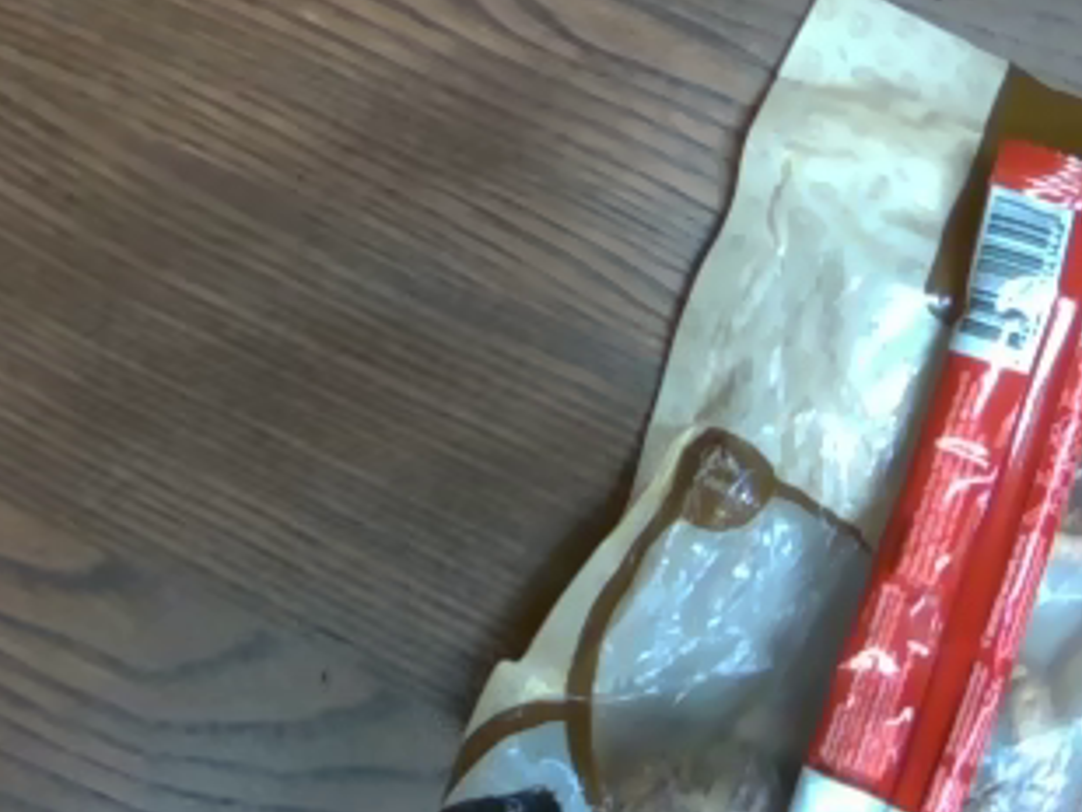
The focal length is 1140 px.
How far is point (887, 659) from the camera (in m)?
0.21
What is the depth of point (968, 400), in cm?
21.2
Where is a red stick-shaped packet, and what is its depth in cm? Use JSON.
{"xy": [1076, 222], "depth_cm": 21.2}
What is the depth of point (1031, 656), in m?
0.22
